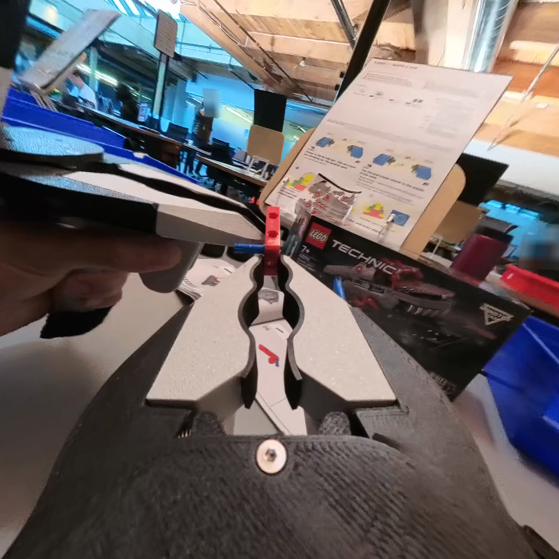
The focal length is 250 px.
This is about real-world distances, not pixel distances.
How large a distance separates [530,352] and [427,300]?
0.159 m

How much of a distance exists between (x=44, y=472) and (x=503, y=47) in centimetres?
562.9

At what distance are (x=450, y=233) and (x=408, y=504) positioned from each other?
1762 mm

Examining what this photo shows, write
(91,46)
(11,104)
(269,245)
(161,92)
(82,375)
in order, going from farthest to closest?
(161,92) → (91,46) → (11,104) → (82,375) → (269,245)

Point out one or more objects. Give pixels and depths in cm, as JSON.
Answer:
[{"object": "sign board", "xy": [393, 143], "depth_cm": 49.7}]

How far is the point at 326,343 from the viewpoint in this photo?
8.0cm

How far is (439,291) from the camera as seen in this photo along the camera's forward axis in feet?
0.981

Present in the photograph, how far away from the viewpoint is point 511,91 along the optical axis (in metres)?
3.944

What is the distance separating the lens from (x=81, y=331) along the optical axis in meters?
0.167

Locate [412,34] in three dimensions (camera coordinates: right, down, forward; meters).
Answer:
(2.055, -3.797, 3.997)

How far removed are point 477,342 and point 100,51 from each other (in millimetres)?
7373

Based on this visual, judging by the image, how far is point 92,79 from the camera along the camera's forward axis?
458.4cm

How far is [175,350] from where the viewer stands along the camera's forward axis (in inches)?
2.98

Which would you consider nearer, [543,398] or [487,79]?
[543,398]

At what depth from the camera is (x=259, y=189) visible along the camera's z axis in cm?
215.1

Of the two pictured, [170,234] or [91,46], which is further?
[91,46]

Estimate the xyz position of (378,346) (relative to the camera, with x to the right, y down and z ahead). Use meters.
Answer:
(0.031, 0.021, 0.080)

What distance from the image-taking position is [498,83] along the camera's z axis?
49.0 cm
